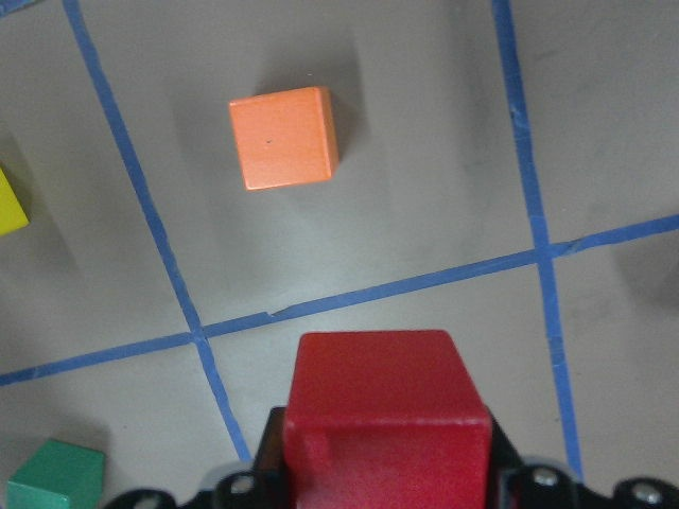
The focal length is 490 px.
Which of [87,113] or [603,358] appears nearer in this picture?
[87,113]

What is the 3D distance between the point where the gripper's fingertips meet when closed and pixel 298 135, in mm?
160

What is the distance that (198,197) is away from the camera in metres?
0.325

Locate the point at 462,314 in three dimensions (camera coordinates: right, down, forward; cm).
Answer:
(8.2, 4.1, 33.8)

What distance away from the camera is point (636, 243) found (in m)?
0.314

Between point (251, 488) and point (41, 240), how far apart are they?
30.8 cm

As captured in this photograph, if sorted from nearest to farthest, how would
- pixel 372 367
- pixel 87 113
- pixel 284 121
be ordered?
pixel 372 367 < pixel 284 121 < pixel 87 113

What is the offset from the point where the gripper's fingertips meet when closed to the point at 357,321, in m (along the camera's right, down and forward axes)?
(-0.001, -0.010, 0.186)

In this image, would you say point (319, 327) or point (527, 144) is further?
point (319, 327)

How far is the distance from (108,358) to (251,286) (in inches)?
5.06

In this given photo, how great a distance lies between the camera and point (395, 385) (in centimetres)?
13.0

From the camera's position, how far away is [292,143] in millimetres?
261

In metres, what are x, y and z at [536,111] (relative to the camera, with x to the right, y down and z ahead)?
(0.116, -0.085, 0.294)

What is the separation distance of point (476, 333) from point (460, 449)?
233 mm

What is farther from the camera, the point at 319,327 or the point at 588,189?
the point at 319,327

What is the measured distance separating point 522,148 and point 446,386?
0.215m

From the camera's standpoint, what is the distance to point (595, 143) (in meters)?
0.297

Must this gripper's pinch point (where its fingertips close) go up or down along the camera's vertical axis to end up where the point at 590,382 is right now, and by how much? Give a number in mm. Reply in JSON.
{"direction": "down", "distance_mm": 33}

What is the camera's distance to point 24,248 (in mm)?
346

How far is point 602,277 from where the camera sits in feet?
1.059

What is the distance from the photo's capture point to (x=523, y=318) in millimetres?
336

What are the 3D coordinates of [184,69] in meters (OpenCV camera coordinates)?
(-0.096, -0.113, 0.300)

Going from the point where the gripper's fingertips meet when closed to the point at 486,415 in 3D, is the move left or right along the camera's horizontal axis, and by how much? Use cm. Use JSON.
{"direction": "right", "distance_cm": 2.3}

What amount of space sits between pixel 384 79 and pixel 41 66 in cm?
21.3

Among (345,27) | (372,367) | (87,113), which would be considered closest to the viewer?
(372,367)

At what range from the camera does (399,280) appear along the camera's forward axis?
334 millimetres

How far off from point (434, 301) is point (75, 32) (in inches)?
11.13
